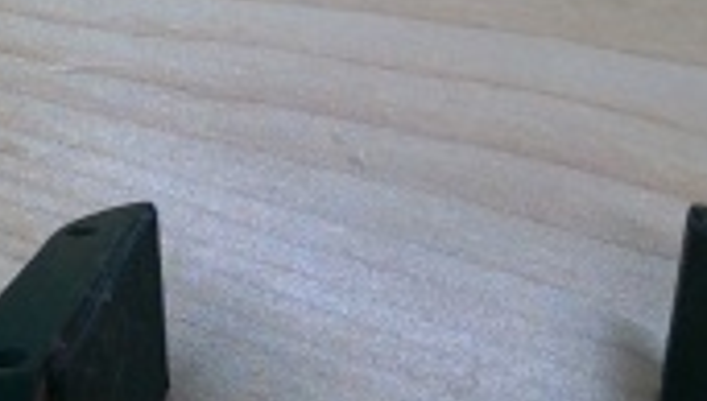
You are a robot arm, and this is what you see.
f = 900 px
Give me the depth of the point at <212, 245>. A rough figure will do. about 11 centimetres
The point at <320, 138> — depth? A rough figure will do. about 12 centimetres
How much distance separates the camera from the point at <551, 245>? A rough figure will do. about 11 centimetres
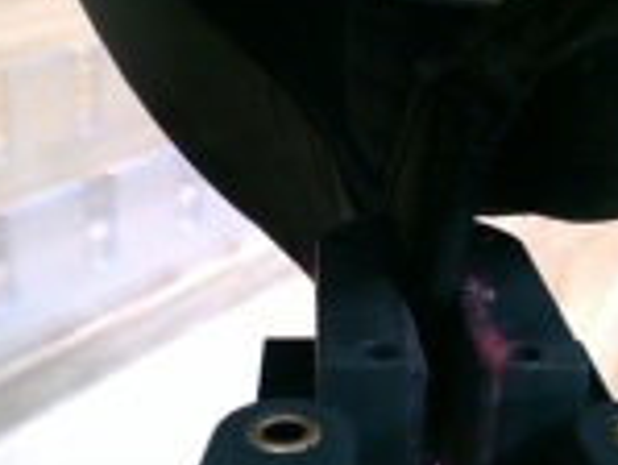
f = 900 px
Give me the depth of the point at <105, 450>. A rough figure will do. about 29 centimetres
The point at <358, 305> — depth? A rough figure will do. about 9 centimetres
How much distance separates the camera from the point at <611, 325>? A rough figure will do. about 39 centimetres
